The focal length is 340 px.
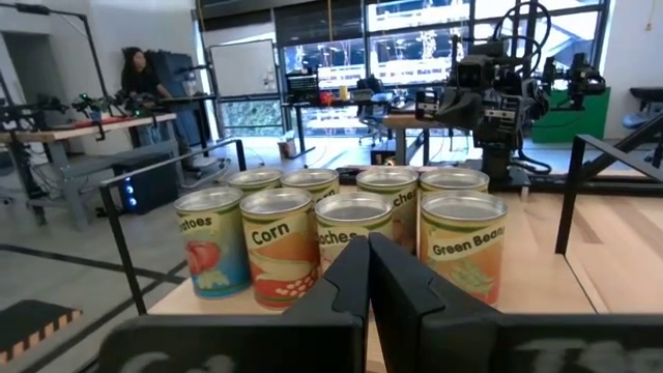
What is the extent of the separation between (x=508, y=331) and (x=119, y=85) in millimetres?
4727

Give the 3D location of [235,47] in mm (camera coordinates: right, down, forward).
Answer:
(-1419, -2044, 4776)

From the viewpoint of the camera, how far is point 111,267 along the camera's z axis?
219.7cm

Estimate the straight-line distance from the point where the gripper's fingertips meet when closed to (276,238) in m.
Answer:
0.196

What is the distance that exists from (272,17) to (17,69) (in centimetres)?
301.7

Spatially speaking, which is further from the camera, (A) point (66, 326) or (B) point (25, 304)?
(B) point (25, 304)

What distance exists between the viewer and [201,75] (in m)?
4.438

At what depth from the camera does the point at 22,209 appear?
349.6 cm

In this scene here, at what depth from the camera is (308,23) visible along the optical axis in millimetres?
4652

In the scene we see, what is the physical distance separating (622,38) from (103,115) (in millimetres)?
5703

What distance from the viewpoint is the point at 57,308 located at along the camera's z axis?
180.8 centimetres

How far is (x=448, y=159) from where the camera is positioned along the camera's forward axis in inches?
122.86

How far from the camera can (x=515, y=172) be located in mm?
721

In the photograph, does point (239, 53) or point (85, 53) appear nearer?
point (85, 53)

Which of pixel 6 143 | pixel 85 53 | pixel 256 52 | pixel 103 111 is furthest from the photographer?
pixel 256 52

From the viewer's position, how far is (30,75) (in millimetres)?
3599

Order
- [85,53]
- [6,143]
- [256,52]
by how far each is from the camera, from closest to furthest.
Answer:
[6,143]
[85,53]
[256,52]

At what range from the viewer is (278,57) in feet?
15.944

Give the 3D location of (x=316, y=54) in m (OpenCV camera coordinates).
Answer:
(-0.261, -1.921, 4.741)

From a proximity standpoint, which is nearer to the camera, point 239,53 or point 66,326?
point 66,326

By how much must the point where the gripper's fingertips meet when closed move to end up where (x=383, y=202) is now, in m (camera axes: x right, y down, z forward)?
(0.033, -0.008, 0.186)

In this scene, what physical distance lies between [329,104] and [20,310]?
10.959 feet

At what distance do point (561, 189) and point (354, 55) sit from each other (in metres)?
4.360

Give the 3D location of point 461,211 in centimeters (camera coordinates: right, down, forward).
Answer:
(9.8, 1.7, 26.0)

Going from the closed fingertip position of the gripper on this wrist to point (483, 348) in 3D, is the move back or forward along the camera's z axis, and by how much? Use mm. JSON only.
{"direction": "back", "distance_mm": 70}

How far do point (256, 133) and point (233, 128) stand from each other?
387mm

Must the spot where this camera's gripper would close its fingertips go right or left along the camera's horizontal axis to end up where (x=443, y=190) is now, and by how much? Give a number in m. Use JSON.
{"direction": "right", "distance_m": 0.093}
